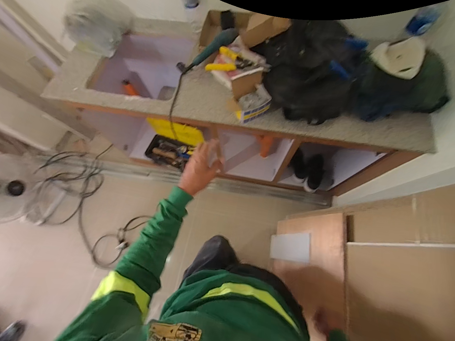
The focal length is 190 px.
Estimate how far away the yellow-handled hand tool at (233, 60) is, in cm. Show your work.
Edges: (205, 67), (269, 67)
True size across the line of sight ≈ 24.6 cm
Size in pixels = 269 − 205 = 64 px
Distance = focal length × true size / size in pixels = 190 × 24.6 / 64 = 73.0 cm
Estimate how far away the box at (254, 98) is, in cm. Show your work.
Edges: (240, 77), (253, 119)
True size across the line of sight ≈ 17.0 cm
Size in pixels = √((253 − 240)² + (119 − 77)²) = 44 px
Distance = focal length × true size / size in pixels = 190 × 17.0 / 44 = 73.4 cm
